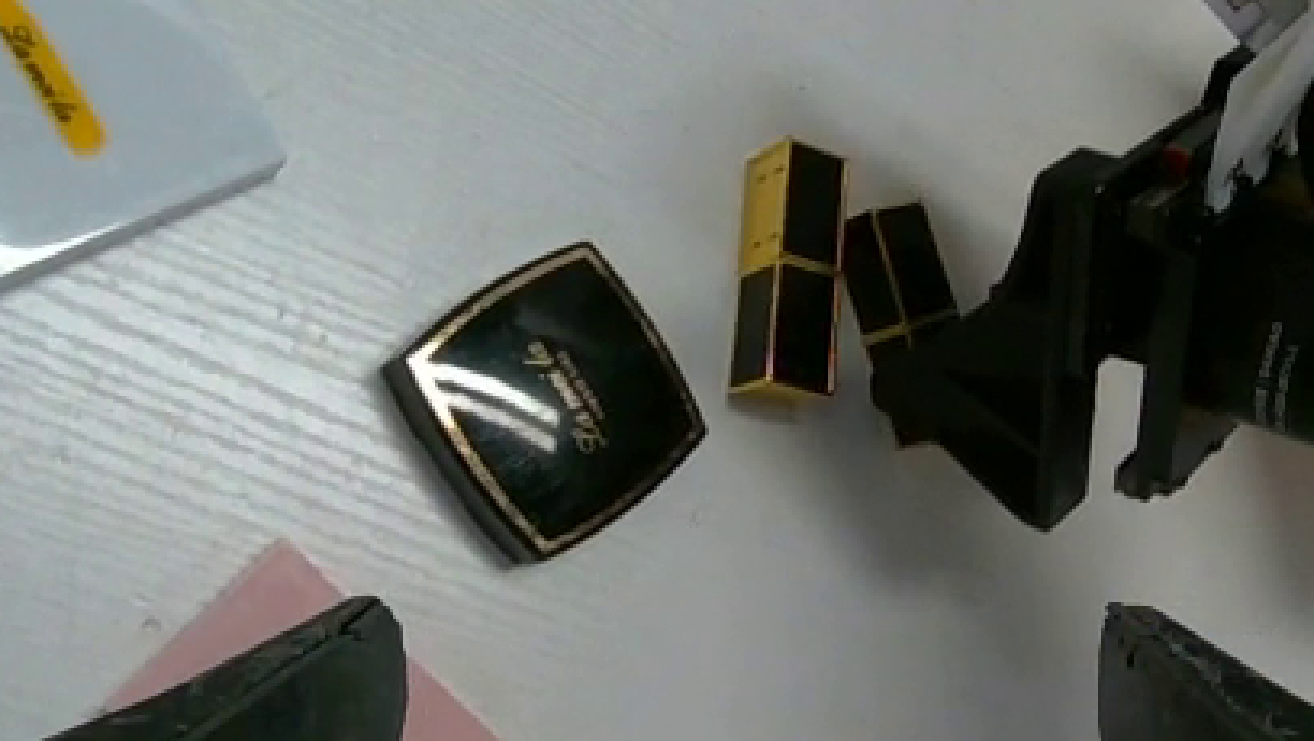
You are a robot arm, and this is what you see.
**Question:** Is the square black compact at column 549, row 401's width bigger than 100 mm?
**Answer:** No

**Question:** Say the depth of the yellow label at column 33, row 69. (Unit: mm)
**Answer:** Somewhere near 268 mm.

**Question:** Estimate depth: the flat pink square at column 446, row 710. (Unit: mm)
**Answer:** I'd say 304 mm.

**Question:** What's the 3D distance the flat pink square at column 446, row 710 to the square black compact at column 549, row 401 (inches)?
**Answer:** Best guess: 3.1 in.

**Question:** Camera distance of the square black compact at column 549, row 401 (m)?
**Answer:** Roughly 0.316 m from the viewpoint.

